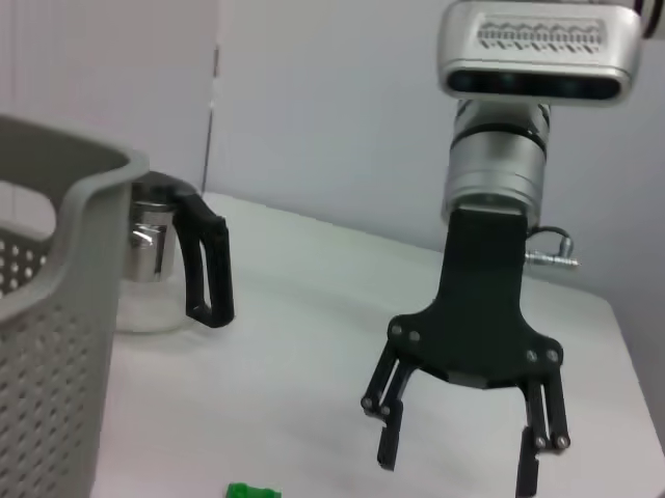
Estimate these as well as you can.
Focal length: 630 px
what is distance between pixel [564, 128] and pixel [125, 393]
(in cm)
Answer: ~63.4 centimetres.
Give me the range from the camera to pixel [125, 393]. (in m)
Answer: ~0.449 metres.
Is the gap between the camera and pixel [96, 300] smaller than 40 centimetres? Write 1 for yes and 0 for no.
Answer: 1
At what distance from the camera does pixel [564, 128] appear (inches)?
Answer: ~32.1 inches.
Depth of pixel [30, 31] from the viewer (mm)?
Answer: ~548 millimetres.
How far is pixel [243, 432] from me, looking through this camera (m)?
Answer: ~0.431 metres.
